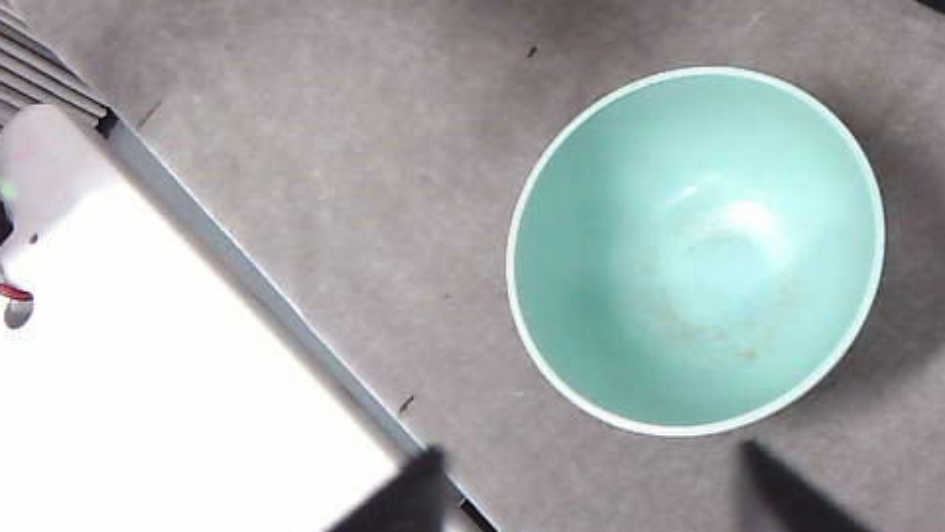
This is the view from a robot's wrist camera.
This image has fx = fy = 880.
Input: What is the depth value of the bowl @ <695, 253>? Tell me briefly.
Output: 33.1 cm or so.
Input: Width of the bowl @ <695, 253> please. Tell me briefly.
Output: Close to 11.9 cm.
